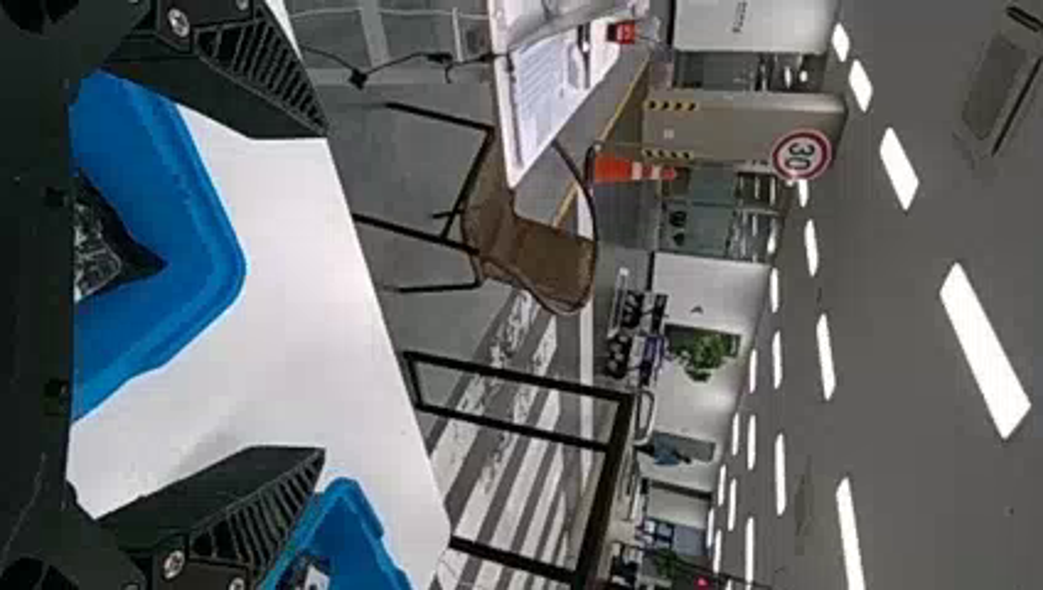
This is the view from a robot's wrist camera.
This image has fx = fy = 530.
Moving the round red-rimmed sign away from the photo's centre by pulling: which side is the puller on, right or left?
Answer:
Right.
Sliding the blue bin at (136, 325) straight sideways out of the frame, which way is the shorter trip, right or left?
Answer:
Left.
